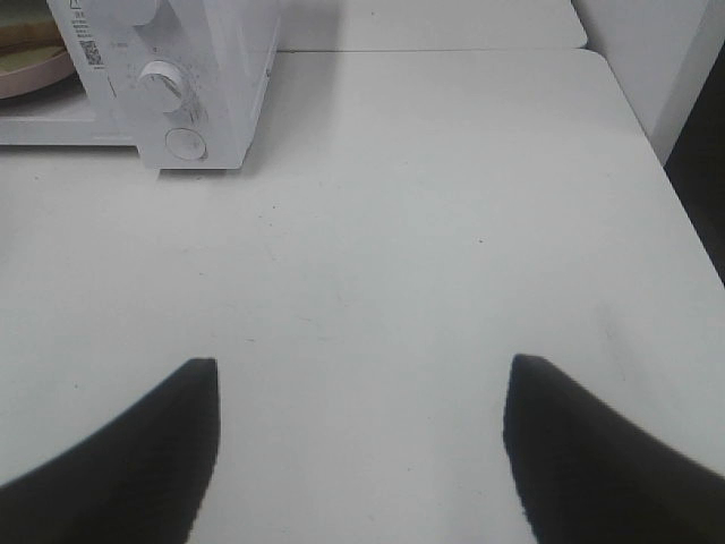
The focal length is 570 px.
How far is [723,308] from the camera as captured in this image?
43.5cm

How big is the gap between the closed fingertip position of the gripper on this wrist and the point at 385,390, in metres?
0.282

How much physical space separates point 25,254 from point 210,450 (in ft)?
1.512

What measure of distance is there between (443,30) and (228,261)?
457 mm

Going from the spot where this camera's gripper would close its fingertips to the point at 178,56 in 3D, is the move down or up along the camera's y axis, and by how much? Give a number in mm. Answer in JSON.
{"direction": "up", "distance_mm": 184}

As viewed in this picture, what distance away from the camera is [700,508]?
6.6 centimetres

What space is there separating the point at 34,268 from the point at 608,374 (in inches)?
18.12

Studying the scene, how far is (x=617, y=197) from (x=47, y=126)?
1.777 feet

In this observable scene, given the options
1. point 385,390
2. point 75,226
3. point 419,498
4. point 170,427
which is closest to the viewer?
point 170,427

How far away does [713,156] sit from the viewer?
58.4 centimetres

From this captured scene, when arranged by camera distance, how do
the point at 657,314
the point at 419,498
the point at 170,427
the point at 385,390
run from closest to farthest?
the point at 170,427 < the point at 419,498 < the point at 385,390 < the point at 657,314

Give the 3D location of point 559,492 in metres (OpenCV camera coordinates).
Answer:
(0.033, 0.041, 0.096)

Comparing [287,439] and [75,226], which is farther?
[75,226]

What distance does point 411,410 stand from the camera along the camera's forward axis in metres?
0.384

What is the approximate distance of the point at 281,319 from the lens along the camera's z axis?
1.436ft

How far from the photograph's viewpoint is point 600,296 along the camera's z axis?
0.445m

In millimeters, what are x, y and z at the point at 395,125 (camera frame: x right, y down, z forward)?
(36, -135, 607)

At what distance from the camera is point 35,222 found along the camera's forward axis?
517 millimetres

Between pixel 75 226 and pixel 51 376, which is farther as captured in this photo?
pixel 75 226

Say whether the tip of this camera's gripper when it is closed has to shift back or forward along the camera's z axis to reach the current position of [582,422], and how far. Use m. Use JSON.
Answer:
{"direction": "back", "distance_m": 0.031}

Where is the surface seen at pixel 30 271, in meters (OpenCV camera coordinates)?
(-0.278, 0.017, 0.478)

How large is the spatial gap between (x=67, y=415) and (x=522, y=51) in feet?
2.042

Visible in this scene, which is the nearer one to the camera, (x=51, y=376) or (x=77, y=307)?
(x=51, y=376)

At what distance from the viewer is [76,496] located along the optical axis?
69 mm

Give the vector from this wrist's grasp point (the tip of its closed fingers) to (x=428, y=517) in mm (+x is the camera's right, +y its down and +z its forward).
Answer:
(39, 127, 218)

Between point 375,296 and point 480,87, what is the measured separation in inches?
12.80

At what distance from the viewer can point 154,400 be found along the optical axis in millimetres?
95
